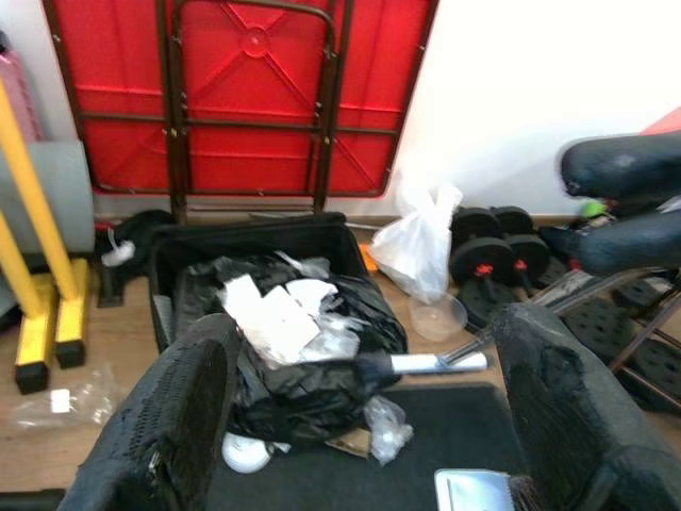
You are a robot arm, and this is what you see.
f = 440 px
- How far apart are the spot at pixel (x=242, y=468) and the spot at pixel (x=282, y=28) in real space, point to point in centimetres? Roughly is fine.
= 89
- Looking at this photo, what's the depth of the spot at pixel (x=322, y=145) in centimetres? Roughly is fine.
= 106
- For the spot at pixel (x=282, y=28) and the spot at pixel (x=399, y=200), which is farther from the camera?
= spot at pixel (x=399, y=200)
- Work out which of the spot at pixel (x=304, y=333) and the spot at pixel (x=404, y=186) is closer to the camera.
= spot at pixel (x=304, y=333)
- Is the spot at pixel (x=242, y=468) further away from the camera than the spot at pixel (x=497, y=267)? Reply YES or NO.
= NO.
